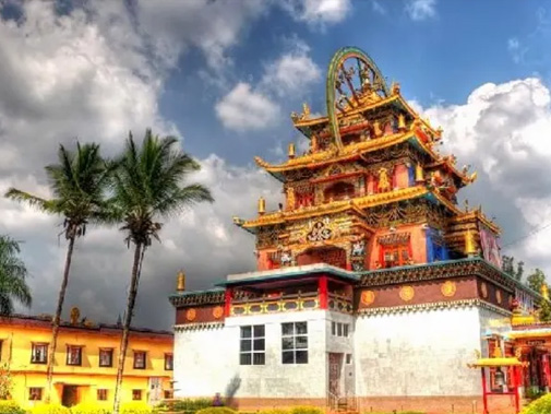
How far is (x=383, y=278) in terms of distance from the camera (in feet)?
110

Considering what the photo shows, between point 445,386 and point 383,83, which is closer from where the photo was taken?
point 445,386

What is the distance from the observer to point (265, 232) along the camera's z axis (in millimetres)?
41784

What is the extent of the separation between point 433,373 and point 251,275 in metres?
10.8

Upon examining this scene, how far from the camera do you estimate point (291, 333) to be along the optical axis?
3240cm

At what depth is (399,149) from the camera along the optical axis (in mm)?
39785

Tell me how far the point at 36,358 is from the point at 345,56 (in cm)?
2837

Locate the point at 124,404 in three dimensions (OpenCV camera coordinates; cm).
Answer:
(-712, 934, 2985)

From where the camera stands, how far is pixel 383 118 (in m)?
42.8

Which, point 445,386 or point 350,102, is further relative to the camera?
point 350,102

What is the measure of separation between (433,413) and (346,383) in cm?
464

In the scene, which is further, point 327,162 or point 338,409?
point 327,162

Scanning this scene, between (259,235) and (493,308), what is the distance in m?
16.1

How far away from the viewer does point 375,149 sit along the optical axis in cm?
4020

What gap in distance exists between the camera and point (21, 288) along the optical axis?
33955mm

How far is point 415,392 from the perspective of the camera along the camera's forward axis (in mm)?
31273

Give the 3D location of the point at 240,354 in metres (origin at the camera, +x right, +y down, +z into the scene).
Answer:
(-1.88, 7.92, 33.91)

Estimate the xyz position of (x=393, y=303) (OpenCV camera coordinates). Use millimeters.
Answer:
(6193, 5044, 33104)

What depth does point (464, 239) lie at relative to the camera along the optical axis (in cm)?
3887

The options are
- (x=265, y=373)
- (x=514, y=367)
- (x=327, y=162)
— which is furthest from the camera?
(x=327, y=162)

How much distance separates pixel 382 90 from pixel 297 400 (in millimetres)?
24096

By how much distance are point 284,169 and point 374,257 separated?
9747 millimetres

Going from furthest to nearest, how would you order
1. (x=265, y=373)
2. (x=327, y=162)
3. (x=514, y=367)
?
(x=327, y=162) → (x=265, y=373) → (x=514, y=367)
